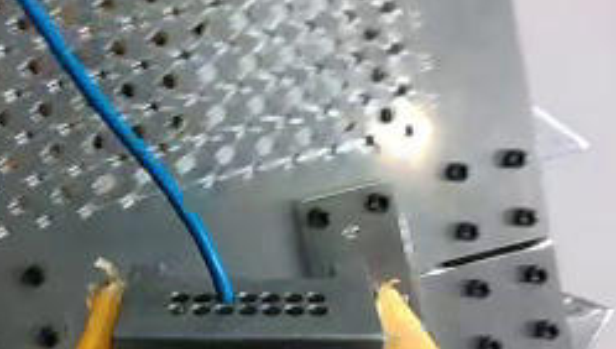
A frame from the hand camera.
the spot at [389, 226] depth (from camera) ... 14 in
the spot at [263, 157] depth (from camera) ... 14 in
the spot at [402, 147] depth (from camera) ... 15 in
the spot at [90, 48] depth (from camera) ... 13 in
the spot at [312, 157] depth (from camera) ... 14 in
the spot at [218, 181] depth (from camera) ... 14 in
